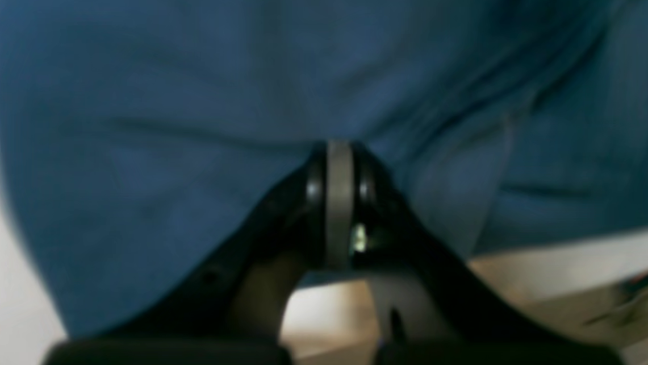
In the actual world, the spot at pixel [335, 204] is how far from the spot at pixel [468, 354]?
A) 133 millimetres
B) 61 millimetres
B) 61 millimetres
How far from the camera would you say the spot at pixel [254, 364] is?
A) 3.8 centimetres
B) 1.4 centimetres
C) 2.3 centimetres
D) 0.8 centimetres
A) 3.8 centimetres
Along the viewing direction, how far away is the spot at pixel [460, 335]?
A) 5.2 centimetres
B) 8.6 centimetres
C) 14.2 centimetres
A) 5.2 centimetres
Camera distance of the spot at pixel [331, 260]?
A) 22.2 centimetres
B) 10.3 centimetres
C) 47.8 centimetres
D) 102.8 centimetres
B) 10.3 centimetres
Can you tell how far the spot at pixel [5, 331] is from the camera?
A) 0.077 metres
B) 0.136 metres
B) 0.136 metres
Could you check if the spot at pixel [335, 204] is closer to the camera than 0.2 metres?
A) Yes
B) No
A) Yes
